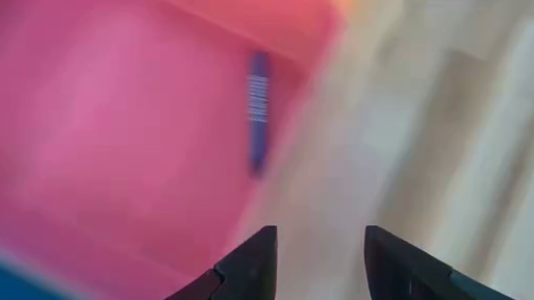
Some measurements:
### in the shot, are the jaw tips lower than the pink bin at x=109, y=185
Yes.

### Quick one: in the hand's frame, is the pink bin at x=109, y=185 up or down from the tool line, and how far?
You'd move 2.2 centimetres down.

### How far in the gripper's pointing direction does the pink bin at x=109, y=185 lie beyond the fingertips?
It's 11.4 centimetres.

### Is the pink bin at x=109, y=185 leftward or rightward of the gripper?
Left, judging by the image.

